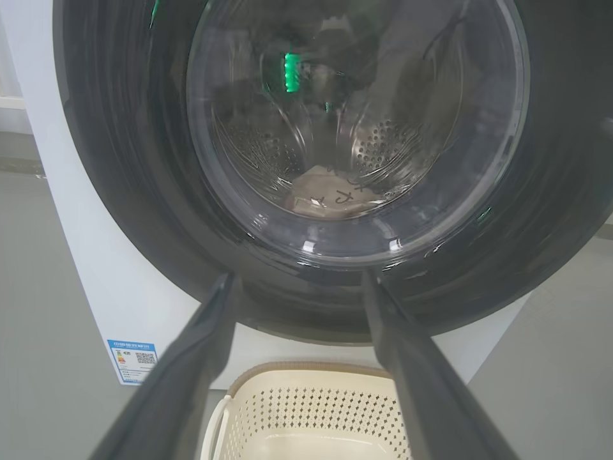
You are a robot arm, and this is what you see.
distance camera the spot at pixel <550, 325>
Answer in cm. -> 79.5 cm.
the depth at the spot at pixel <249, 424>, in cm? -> 46.0 cm.
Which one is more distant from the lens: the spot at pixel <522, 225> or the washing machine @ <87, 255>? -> The washing machine @ <87, 255>.
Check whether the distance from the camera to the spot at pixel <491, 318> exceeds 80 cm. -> No.
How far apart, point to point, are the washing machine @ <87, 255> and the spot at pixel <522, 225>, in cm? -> 50.2 cm.
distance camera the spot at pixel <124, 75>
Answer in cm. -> 26.3 cm.
